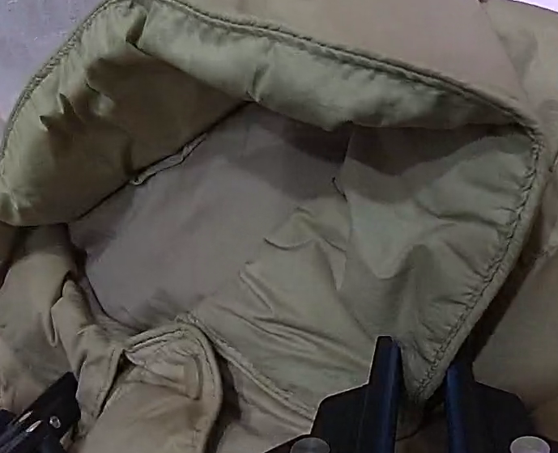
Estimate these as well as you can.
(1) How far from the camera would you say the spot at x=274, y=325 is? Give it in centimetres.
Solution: It's 15.1 centimetres away.
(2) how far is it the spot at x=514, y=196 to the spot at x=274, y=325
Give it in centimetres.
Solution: Straight line: 8.2 centimetres.
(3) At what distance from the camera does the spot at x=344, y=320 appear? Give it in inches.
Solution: Somewhere near 5.4 inches.
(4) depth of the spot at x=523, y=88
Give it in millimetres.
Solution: Around 110 millimetres.
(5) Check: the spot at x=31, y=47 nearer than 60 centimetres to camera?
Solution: yes
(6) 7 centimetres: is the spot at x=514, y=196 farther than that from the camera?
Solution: yes
